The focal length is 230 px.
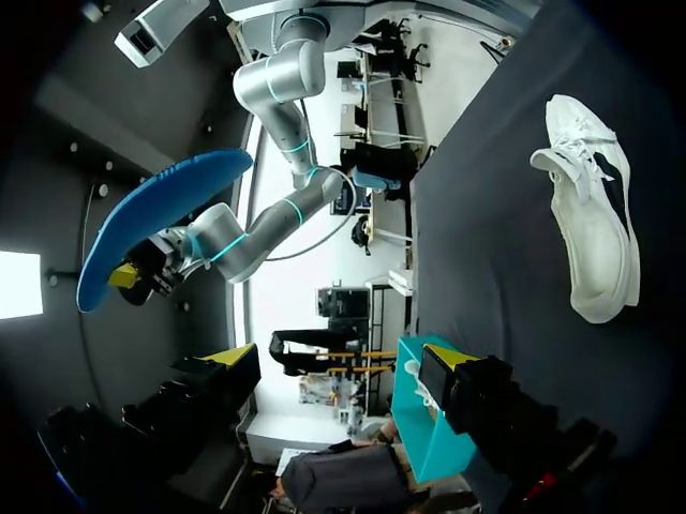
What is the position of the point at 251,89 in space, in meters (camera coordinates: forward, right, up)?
(0.319, -0.175, 0.337)

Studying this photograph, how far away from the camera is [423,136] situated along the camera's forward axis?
257.2cm

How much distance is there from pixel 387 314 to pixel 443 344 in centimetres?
266.7

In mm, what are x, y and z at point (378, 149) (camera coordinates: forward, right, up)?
(2211, 405, 1222)

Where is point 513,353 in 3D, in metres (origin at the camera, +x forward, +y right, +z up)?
(0.310, 0.326, -0.173)

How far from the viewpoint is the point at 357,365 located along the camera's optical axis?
267.4 cm

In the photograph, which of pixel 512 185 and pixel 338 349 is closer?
pixel 512 185

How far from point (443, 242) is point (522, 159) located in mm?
422

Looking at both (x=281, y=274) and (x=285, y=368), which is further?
(x=281, y=274)

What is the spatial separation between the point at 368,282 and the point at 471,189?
8.899ft

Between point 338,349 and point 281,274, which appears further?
point 281,274

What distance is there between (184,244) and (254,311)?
3.10 metres

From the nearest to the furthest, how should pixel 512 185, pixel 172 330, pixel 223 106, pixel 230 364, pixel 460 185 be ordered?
pixel 230 364, pixel 512 185, pixel 460 185, pixel 172 330, pixel 223 106

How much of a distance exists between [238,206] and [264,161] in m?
0.95

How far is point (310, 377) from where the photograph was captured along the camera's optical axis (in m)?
3.17

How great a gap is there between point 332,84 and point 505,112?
172.87 inches

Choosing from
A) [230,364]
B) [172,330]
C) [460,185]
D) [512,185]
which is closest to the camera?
[230,364]

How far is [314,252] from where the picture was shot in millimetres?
3206

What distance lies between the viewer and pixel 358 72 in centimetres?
313.6

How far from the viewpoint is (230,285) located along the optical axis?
2801 millimetres

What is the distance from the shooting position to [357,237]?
10.179 ft

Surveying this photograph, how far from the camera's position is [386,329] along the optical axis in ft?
10.42

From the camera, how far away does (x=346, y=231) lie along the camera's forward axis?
10.567 ft
